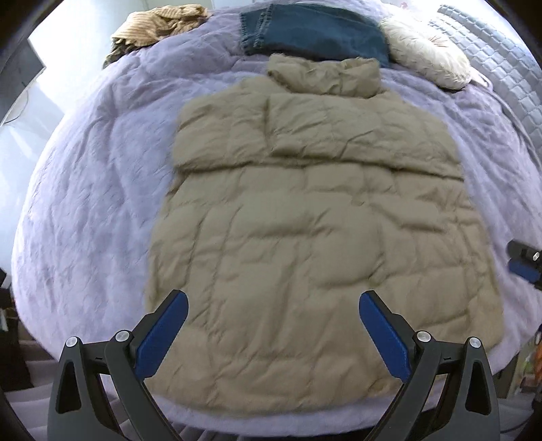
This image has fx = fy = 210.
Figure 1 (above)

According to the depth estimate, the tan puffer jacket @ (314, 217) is 24.3 centimetres from the camera.
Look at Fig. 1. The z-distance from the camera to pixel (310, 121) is 29.2 centimetres.
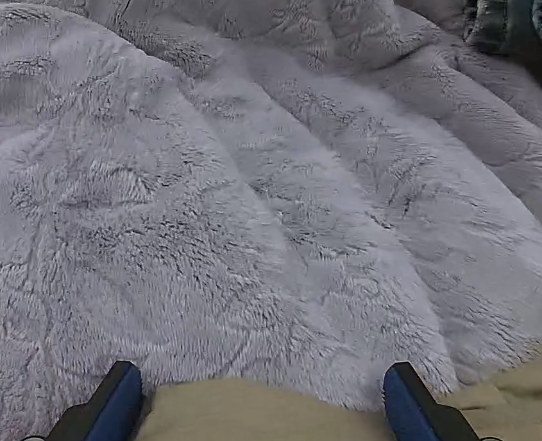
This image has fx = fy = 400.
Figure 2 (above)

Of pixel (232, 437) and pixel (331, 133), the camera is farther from pixel (331, 133).
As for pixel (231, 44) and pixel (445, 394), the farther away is pixel (231, 44).
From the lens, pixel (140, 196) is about 12.1 centimetres away.
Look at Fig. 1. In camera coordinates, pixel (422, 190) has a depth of 26.6 centimetres.
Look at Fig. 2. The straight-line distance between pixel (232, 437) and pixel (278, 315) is 3.9 centimetres.
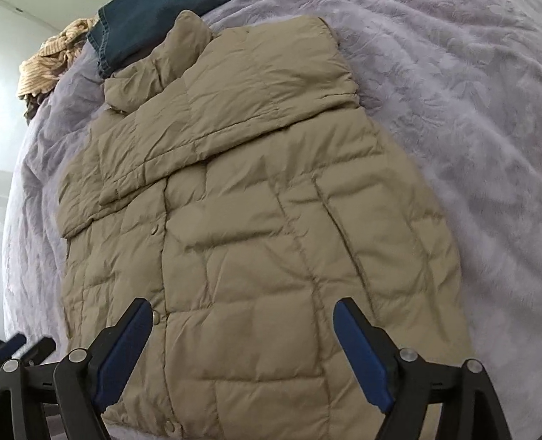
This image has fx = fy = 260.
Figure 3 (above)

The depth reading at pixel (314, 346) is 18.9 centimetres.
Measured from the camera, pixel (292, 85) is 25.9 centimetres away.
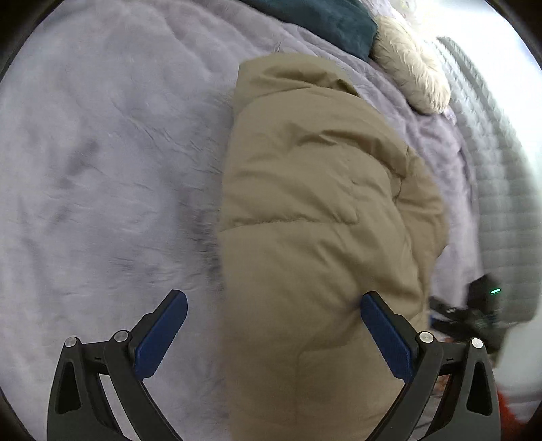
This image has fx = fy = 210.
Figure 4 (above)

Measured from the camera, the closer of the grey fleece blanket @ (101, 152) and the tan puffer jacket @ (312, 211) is the tan puffer jacket.
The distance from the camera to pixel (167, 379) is 12.7 centimetres.
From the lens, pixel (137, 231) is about 14.8 centimetres away.
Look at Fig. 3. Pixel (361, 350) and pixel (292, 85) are 26.4 centimetres apart.
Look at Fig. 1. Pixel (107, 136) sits 35.9 centimetres from the camera.
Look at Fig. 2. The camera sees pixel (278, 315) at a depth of 11.2 centimetres.
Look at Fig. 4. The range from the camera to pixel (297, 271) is 10.8 centimetres.
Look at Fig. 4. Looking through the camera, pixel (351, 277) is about 10.8 centimetres away.
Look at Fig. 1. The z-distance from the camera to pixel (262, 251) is 22.8 centimetres.
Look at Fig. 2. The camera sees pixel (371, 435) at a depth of 9.0 centimetres.
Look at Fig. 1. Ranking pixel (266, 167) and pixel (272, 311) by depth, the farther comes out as pixel (266, 167).
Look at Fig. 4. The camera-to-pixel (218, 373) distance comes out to 15.0 centimetres.
